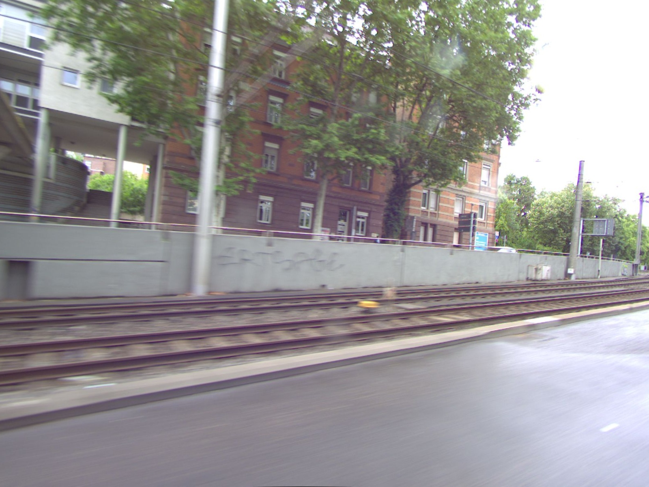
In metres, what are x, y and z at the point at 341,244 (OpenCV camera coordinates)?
(0.63, 0.05, 15.36)

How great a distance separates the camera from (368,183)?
3420 centimetres

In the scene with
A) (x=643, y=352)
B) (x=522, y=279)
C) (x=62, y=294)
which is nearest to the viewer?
(x=643, y=352)

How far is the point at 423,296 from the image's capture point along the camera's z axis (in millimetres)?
13147

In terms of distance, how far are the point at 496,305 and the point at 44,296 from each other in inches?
490

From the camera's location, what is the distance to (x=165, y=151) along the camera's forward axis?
2609 cm

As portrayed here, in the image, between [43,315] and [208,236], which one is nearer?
[43,315]

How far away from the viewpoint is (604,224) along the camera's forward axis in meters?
61.2

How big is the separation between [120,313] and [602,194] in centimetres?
7880

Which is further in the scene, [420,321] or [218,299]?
[218,299]

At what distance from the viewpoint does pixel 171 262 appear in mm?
11650

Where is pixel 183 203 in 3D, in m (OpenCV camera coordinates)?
(-9.62, -2.66, 26.87)

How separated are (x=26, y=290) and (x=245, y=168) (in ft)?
65.6

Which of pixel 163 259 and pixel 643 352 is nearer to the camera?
pixel 643 352

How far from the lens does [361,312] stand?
9.41 meters

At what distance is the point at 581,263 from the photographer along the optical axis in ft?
99.8

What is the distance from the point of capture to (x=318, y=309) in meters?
9.77

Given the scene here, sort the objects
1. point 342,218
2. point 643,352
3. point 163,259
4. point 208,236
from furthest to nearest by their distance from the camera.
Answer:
point 342,218 > point 208,236 > point 163,259 > point 643,352

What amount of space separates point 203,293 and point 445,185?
31.8 meters

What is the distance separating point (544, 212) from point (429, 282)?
54.3 meters

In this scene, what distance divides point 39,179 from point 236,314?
909 inches

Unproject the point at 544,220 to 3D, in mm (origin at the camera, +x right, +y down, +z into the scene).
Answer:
(33518, -3290, 62741)

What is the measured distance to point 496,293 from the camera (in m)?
14.4
